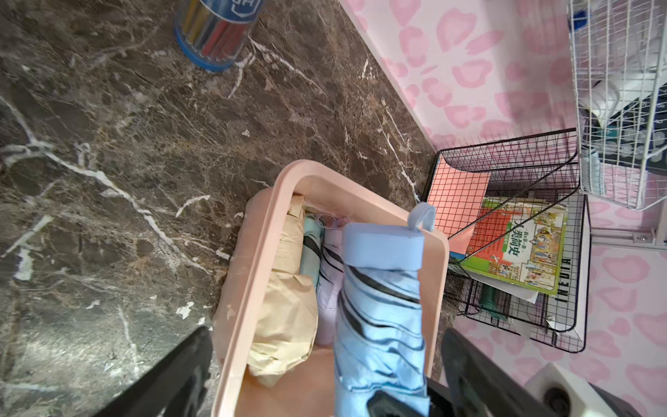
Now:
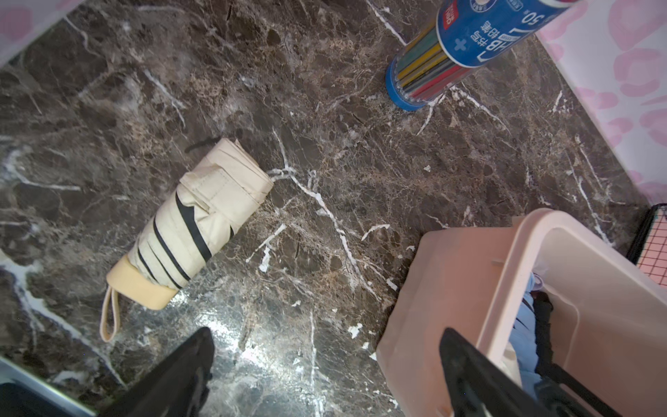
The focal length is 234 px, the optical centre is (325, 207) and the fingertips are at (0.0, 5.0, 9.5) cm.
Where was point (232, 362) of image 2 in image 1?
out of view
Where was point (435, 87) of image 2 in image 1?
[221, 42]
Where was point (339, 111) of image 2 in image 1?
[113, 68]
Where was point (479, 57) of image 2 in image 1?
[234, 11]
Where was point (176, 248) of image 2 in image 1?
out of view
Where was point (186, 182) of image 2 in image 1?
out of view
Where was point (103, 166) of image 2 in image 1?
out of view
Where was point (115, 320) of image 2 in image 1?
out of view
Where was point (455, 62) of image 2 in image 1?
[215, 13]
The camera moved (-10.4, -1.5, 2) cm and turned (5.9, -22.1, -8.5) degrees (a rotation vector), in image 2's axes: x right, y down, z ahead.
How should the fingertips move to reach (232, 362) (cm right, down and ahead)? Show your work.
Same point in image 1: out of view, so can't triangulate
Depth: about 24.7 cm
Right of the camera: about -9.9 cm
Down from the camera: about 15.3 cm
From the fingertips = (right, down, depth) - fingertips = (-9.9, 15.3, 24.7) - (0.0, 5.0, 9.5) = (-9.9, 10.3, 15.2) cm
Between the fingers? no
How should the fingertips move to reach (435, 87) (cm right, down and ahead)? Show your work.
Same point in image 1: (221, 42)
Lens distortion: small
With the camera's turn undone = (221, 42) rotated by (-5.9, 22.1, 8.5) degrees = (340, 80)
Disparity in x = 340 - 435 = -95 px
Pixels from centre = 340 - 325 = 15 px
Depth = (focal length * move right - pixels from centre * move ahead) / disparity = (234 * (-10.4) - 15 * 2) / (-95) = (-2433.6 - 30) / (-95) = -2463.6 / (-95) = 25.9 cm
Right of the camera: about 12.2 cm
Down from the camera: about -12.6 cm
From the fingertips = (right, down, depth) - fingertips = (12.2, -12.6, 25.9) - (0.0, 5.0, 9.5) = (12.2, -17.6, 16.4) cm
Between the fingers? no
